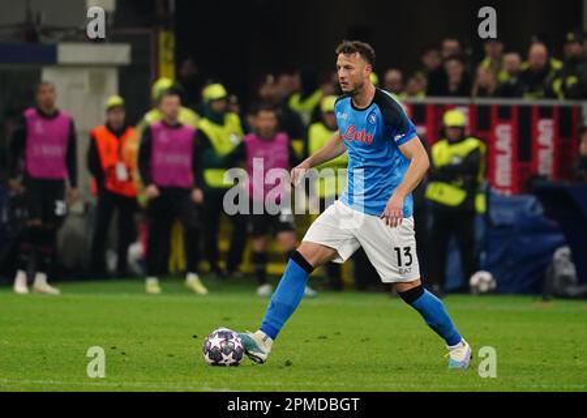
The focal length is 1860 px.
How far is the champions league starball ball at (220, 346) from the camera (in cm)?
1257.0
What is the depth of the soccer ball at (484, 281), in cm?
2125.8
